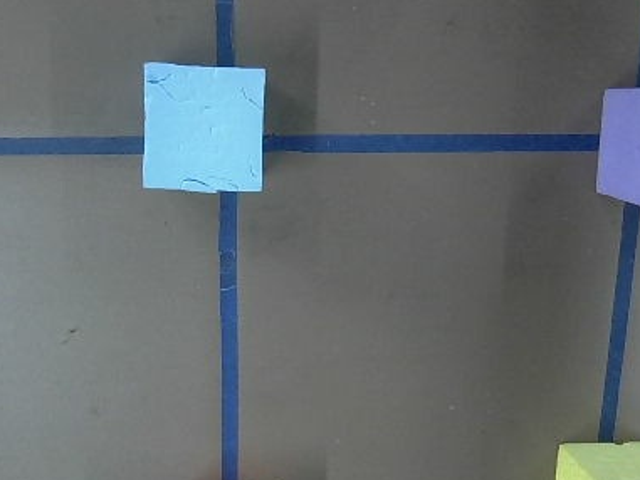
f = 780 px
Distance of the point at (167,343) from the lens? 45.6 cm.
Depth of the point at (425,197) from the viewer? 45.7 cm.
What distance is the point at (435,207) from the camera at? 45.9 cm.
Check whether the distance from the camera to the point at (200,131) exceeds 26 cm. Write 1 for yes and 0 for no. 1
